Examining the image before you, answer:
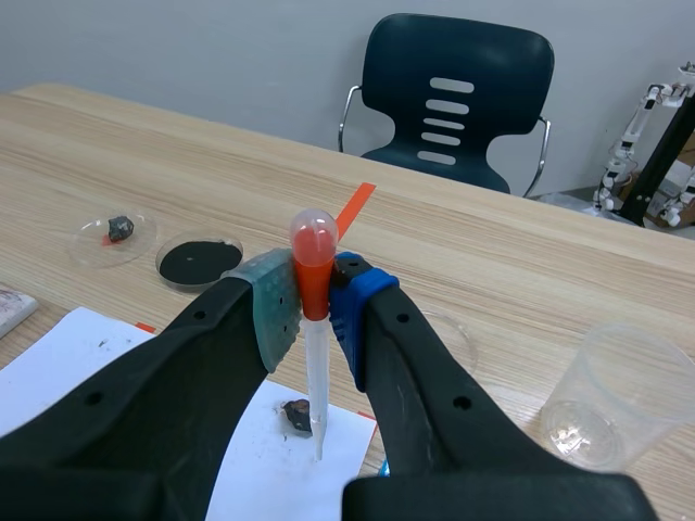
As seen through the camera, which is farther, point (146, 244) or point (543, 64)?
point (543, 64)

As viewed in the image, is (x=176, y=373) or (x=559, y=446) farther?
(x=559, y=446)

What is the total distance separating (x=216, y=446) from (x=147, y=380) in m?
0.027

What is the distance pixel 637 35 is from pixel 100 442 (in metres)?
1.809

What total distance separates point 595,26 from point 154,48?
1.316m

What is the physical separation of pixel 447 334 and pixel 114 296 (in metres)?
0.326

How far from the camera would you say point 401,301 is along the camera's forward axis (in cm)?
9.0

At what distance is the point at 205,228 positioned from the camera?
499 mm

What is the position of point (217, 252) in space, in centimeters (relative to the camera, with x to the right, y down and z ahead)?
(-14.9, -0.7, 46.5)

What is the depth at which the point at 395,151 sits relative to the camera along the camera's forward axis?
4.094 ft

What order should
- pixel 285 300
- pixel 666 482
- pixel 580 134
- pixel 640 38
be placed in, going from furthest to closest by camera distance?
1. pixel 580 134
2. pixel 640 38
3. pixel 666 482
4. pixel 285 300

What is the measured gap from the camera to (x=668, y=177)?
1.754 m

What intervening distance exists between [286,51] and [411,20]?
33.6cm

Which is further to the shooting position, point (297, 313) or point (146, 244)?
point (146, 244)

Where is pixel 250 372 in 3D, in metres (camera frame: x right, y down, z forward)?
(-0.023, 0.025, 0.094)

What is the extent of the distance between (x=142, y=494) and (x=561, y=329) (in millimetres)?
437

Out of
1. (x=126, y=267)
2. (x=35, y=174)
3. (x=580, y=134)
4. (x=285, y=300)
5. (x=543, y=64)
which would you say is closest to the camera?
(x=285, y=300)

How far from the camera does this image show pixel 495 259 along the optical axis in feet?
1.589

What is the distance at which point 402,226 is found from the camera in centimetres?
52.2

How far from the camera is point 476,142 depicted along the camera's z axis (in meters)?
1.175

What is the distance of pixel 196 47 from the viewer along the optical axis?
1074mm

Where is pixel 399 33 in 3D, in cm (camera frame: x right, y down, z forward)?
(10.7, -53.7, 100.3)

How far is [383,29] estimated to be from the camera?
1000 mm
